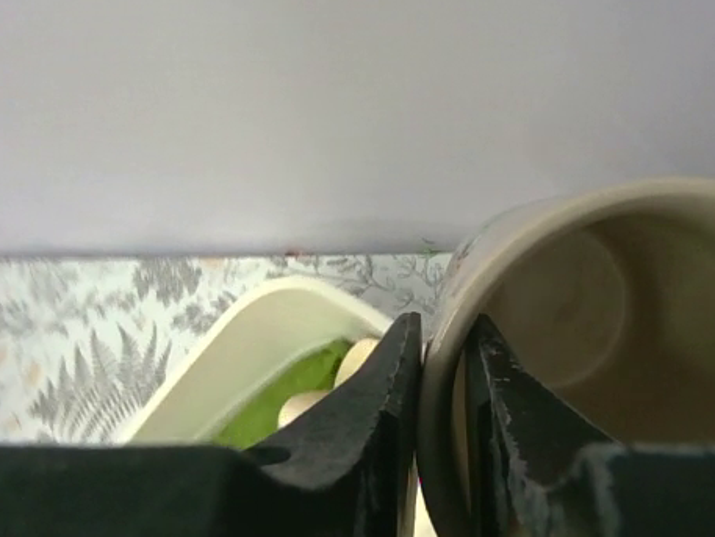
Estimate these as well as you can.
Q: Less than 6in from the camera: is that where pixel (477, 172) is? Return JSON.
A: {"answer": false}
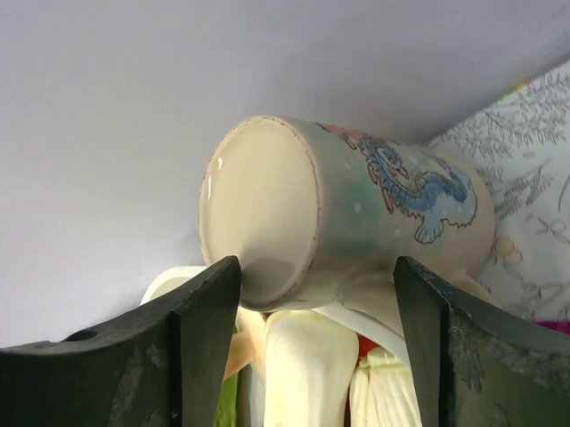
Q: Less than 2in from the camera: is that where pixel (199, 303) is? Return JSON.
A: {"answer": false}
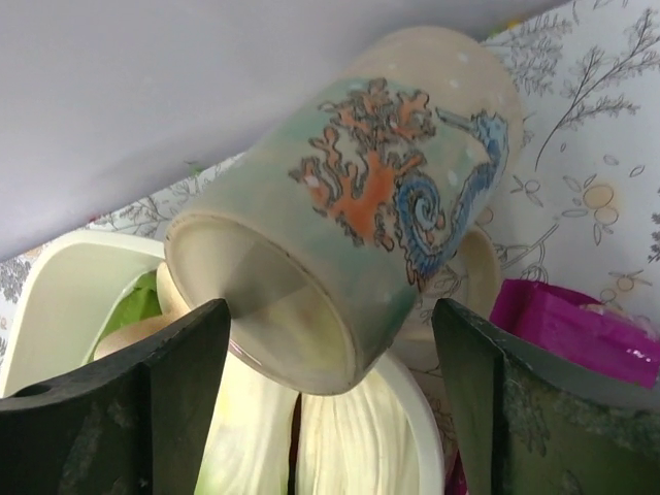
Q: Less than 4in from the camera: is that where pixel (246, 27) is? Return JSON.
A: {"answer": false}
